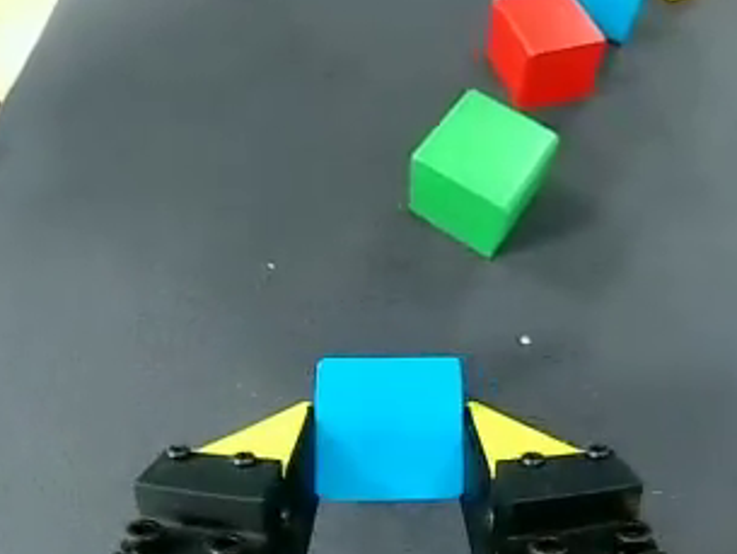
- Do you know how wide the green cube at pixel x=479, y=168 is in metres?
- 0.031 meters.
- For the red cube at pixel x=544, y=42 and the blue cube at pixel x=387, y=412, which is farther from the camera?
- The red cube.
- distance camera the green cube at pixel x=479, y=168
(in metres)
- 0.129 meters.
